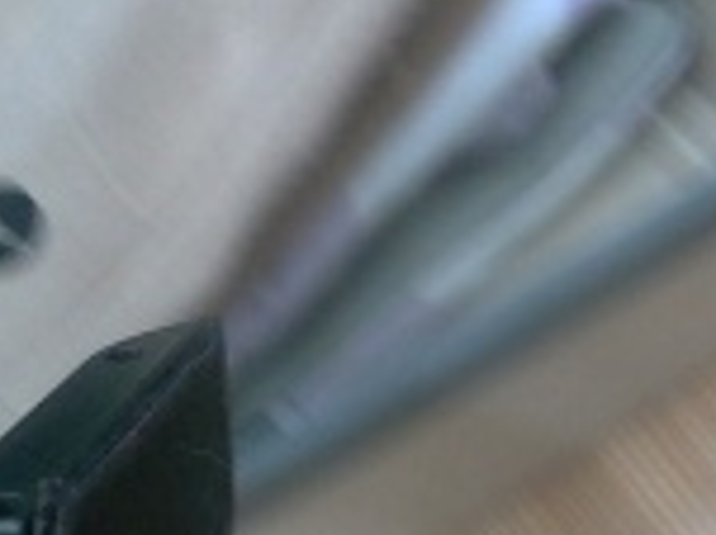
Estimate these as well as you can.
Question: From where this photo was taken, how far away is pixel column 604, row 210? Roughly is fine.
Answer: 26 cm

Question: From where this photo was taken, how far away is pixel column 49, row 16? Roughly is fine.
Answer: 21 cm

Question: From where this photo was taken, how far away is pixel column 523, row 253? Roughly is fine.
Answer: 25 cm

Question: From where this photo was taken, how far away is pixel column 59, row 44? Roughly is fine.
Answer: 21 cm

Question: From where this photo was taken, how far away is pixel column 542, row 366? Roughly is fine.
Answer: 18 cm

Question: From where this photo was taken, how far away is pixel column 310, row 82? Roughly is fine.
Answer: 21 cm

